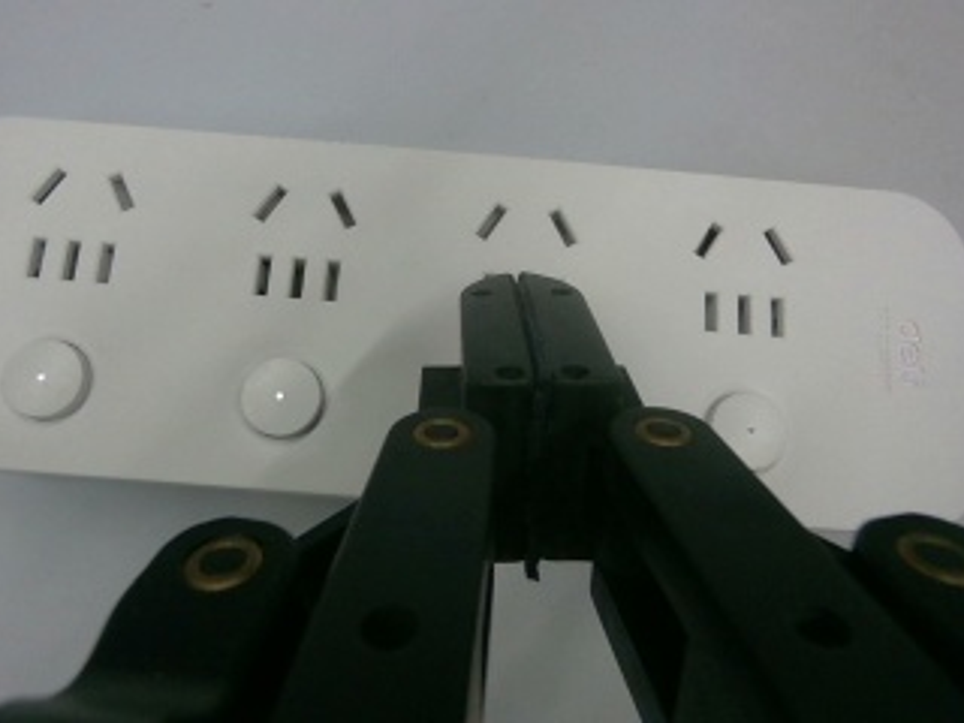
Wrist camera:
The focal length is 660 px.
What does the round white button @ column 46, row 381 measure across? (in millimeters) Roughly is fine. Format: JSON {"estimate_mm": 14}
If you stretched a string from the power strip @ column 176, row 302 straight to the round white button @ column 46, row 381, how long would it be? (in millimeters) Roughly is fine. Format: JSON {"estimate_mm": 26}
What's the distance to the power strip @ column 176, row 302 from the camera position? (in millimeters) Roughly is fine. Format: JSON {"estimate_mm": 120}
